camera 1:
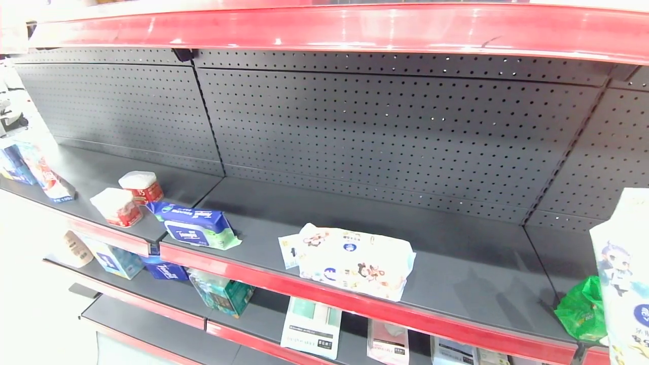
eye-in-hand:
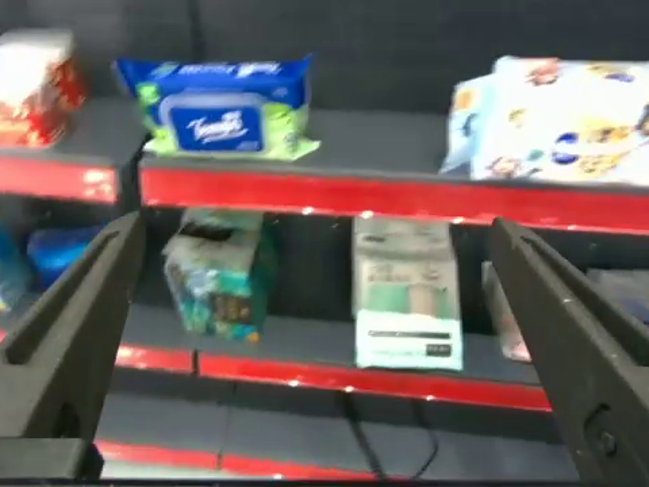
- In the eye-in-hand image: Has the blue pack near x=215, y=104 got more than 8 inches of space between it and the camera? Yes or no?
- Yes.
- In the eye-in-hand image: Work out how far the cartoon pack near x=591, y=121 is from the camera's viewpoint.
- ~17.2 inches.
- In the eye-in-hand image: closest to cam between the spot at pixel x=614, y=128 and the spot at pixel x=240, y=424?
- The spot at pixel x=614, y=128.
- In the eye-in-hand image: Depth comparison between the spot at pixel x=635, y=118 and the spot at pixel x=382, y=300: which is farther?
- The spot at pixel x=382, y=300.
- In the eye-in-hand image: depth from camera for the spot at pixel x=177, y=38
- ~25.9 inches.
